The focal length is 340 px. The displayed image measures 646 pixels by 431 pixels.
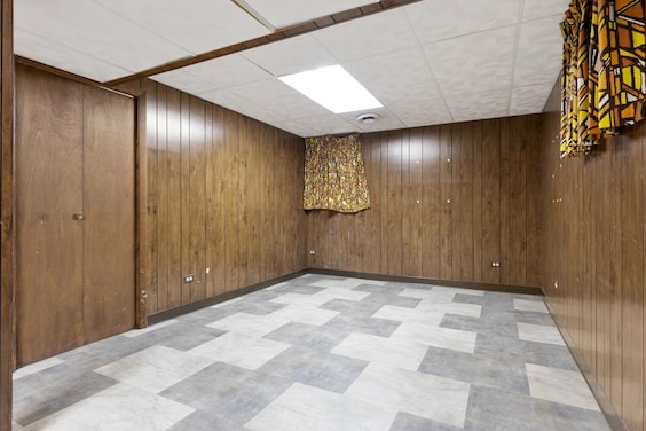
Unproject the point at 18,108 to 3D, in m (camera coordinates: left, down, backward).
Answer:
(2.56, -0.90, -2.83)

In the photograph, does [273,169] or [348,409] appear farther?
[273,169]

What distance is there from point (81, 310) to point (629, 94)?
4.35 m

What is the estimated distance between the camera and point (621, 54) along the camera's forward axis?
1.52 meters

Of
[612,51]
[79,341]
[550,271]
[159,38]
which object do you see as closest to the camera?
[612,51]

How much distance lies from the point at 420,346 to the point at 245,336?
1734 mm

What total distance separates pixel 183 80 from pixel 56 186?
1.63 m

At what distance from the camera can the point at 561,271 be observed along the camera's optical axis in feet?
11.5

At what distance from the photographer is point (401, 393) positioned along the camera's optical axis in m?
2.40

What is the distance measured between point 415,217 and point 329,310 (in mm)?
2526

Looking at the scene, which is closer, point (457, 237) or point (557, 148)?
point (557, 148)

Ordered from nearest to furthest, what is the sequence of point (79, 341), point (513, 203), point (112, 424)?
point (112, 424) < point (79, 341) < point (513, 203)

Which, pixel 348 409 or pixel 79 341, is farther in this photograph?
pixel 79 341

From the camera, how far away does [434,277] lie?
5845 mm

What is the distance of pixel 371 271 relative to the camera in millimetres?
6376

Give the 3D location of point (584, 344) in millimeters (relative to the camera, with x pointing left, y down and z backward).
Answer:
(-2011, 989, -2614)

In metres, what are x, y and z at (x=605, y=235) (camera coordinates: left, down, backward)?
(-1.75, 0.12, -2.09)

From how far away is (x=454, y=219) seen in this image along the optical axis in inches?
225

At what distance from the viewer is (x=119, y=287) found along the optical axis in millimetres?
3606

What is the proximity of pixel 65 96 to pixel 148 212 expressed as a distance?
4.36ft

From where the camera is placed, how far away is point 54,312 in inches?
121

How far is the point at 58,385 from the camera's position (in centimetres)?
252

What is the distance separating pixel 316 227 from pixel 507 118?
3.87m
